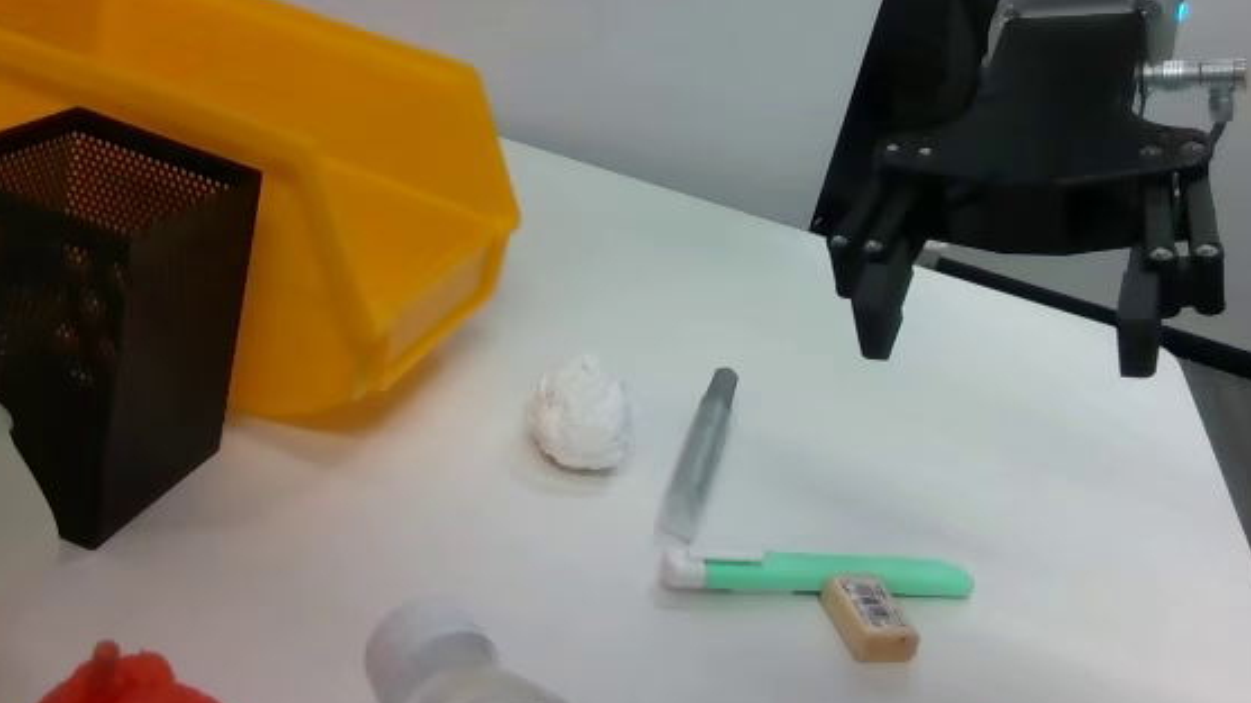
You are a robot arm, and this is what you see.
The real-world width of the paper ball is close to 39 millimeters.
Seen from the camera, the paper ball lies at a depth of 525 millimeters.
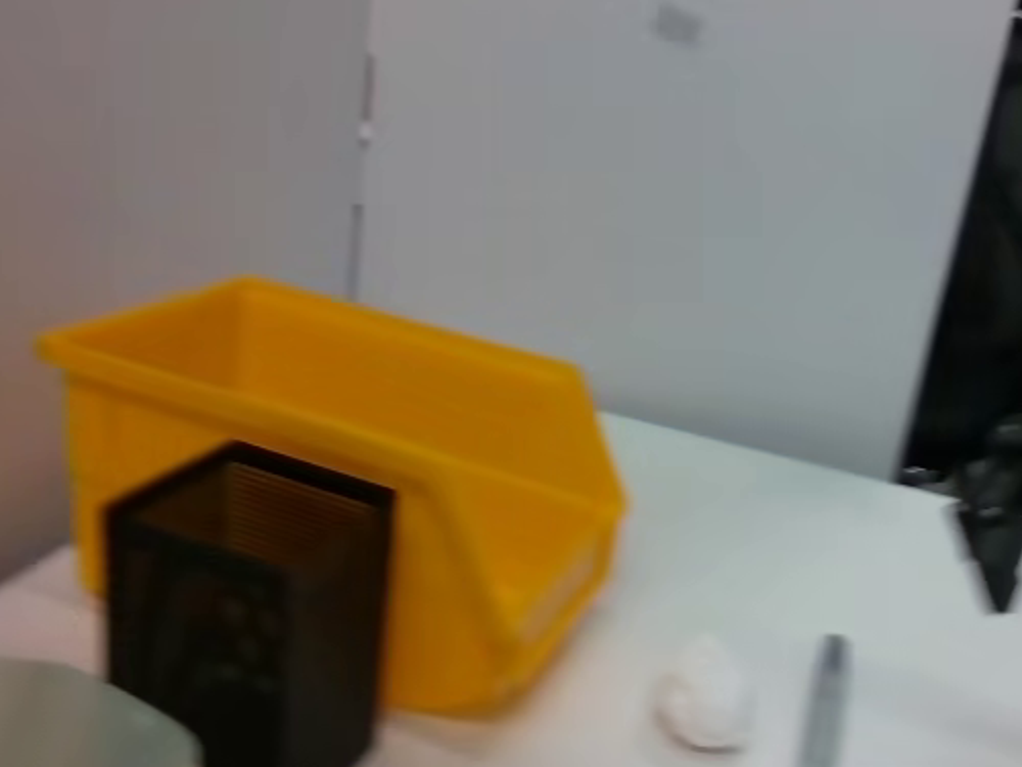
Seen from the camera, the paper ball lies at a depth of 510 millimeters.
